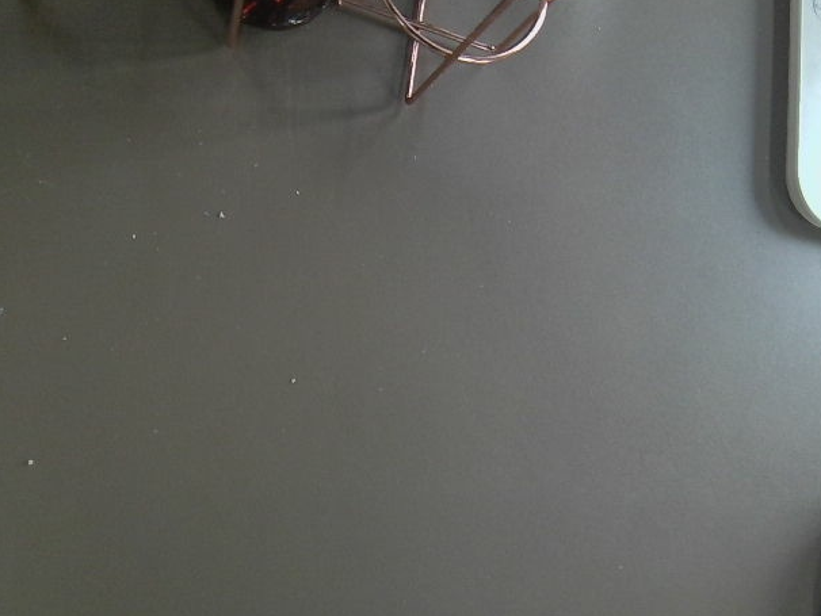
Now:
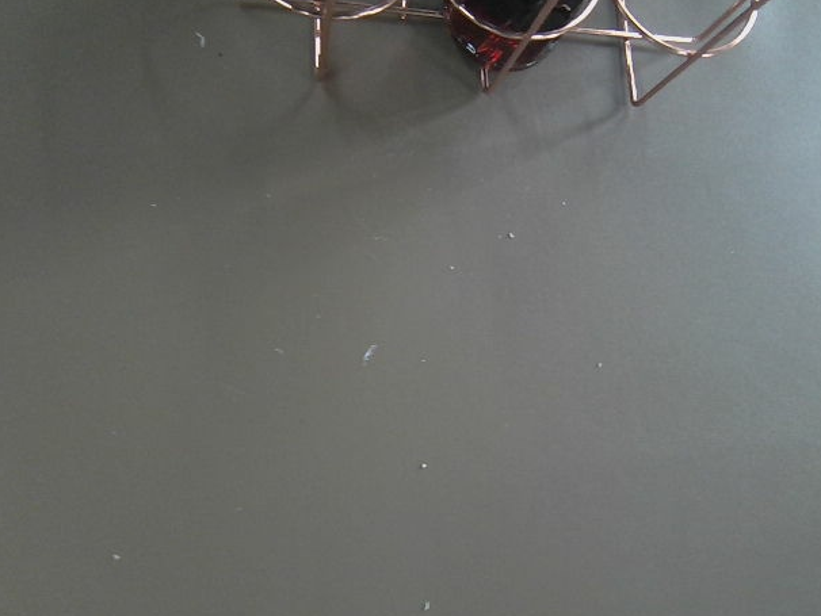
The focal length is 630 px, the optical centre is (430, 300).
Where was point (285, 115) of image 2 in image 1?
out of view
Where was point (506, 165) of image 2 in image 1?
[235, 134]
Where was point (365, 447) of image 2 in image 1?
out of view
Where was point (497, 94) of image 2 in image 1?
[246, 50]
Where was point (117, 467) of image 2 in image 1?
out of view
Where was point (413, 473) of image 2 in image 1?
[19, 468]
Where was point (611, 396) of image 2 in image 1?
[300, 417]
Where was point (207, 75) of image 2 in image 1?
out of view
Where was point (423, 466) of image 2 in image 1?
[29, 463]
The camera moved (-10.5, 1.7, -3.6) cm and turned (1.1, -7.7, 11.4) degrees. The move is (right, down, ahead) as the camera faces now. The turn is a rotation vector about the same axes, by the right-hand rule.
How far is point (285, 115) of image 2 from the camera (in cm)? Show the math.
In image 1: out of view, so can't triangulate
Depth ≈ 31.7 cm
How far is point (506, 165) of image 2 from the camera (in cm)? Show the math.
In image 1: (235, 134)
Lens distortion: small
Corrected for the turn = (235, 134) rotated by (-1.1, 7.7, -11.4) degrees = (298, 184)
Shift in x = 298 - 506 = -208 px
Pixels from centre = 298 - 430 = -132 px
Depth = (focal length · move right - pixels from centre · move ahead) / shift = (630 · (-10.5) - (-132) · (-3.6)) / (-208) = (-6615 - 475.2) / (-208) = -7090.2 / (-208) = 34.1 cm
